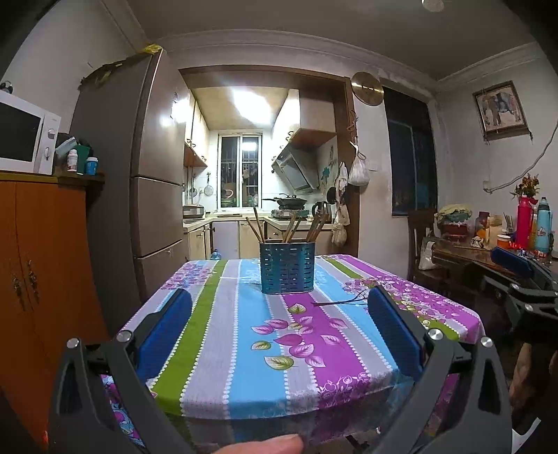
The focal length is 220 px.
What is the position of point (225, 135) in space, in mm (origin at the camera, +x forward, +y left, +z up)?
(3460, 975, 1693)

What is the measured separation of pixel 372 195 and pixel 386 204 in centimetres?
17.2

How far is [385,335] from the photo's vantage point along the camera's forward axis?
3.40 inches

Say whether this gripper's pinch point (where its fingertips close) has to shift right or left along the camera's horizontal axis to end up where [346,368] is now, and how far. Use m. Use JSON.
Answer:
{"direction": "right", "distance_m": 0.098}

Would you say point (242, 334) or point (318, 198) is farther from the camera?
point (318, 198)

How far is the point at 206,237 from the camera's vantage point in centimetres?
251.7

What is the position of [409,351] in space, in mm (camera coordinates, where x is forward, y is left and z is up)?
(64, -52, -48)

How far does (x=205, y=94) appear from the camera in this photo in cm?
207.0

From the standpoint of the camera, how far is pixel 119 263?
2.484 ft

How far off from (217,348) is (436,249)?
3.869 feet

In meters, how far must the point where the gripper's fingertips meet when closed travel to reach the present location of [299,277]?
0.447

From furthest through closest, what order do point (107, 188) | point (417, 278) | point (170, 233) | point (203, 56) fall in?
point (417, 278), point (203, 56), point (170, 233), point (107, 188)

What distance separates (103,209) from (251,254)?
8.552 ft

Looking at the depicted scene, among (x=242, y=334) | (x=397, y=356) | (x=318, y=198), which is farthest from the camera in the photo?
(x=318, y=198)

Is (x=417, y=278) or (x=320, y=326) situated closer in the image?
(x=320, y=326)

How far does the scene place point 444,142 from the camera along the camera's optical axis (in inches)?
69.08

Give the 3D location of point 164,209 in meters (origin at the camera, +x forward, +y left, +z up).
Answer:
(1.006, 0.607, 0.112)

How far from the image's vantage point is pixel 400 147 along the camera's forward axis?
5.698 ft

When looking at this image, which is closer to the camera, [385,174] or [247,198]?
[385,174]

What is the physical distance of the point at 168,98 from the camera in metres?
0.874

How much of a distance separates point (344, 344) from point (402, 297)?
10.36 inches

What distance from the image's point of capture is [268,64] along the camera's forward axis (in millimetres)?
1376

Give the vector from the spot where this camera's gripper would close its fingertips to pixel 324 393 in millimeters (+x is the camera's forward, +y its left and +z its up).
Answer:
(83, -58, -174)

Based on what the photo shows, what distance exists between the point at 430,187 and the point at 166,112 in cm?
247.0

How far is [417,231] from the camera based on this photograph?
1732 mm

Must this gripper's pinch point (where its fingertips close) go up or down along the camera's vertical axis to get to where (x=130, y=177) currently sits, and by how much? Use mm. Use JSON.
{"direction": "up", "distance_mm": 263}

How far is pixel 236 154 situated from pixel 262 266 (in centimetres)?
343.3
